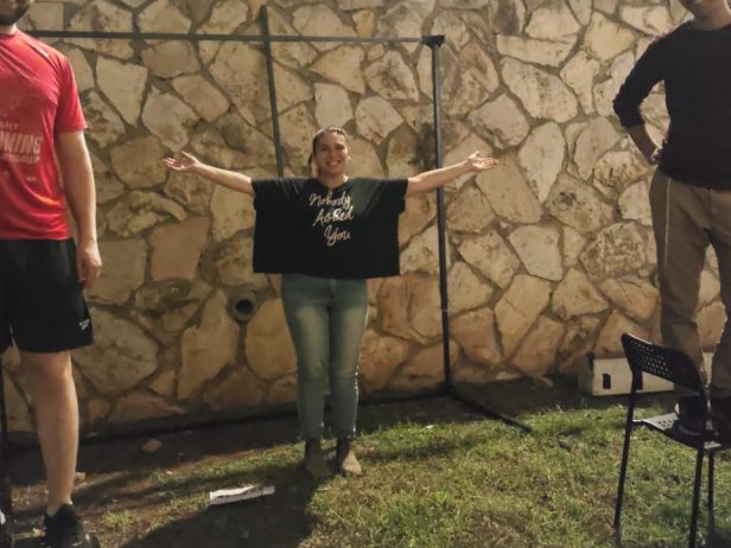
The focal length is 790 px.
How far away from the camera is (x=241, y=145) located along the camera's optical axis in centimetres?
408

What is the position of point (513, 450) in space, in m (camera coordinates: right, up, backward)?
(0.66, -0.79, -3.70)

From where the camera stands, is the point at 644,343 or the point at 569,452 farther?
the point at 569,452

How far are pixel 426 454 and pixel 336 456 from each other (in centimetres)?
44

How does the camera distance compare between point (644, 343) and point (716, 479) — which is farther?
point (716, 479)

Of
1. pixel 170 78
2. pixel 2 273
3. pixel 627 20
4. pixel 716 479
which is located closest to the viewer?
pixel 2 273

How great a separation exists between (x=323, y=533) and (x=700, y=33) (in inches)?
87.9

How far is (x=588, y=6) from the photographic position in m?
4.68

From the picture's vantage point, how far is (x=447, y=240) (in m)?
4.52

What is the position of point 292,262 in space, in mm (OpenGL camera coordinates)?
(-303, 48, -3267)

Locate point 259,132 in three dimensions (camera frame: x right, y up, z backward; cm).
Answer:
(-56, 74, -410)

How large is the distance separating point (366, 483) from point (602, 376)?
1.83 m

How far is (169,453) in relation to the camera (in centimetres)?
381

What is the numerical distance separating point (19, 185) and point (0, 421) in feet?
6.54

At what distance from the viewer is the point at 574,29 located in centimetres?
467

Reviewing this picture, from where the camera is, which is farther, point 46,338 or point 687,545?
point 687,545

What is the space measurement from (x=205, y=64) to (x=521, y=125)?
1839 mm

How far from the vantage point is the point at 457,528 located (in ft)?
9.63

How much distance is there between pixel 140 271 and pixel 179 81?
986mm

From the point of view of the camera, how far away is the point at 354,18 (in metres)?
4.25

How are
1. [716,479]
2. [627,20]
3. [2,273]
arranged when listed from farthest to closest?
[627,20] > [716,479] > [2,273]

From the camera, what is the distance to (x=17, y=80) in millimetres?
1909

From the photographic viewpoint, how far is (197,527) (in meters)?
3.02
